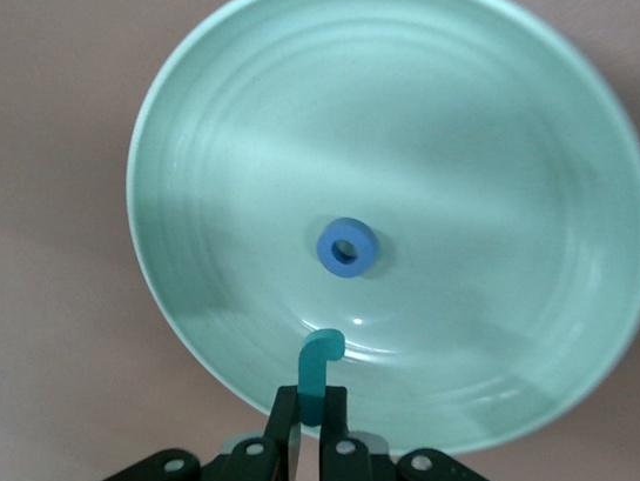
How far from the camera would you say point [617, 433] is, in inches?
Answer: 7.9 in
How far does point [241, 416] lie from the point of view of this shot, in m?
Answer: 0.271 m
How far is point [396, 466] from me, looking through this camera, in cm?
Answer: 11.7 cm
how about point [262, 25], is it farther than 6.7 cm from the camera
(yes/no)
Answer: yes
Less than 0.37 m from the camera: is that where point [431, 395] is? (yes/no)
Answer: yes
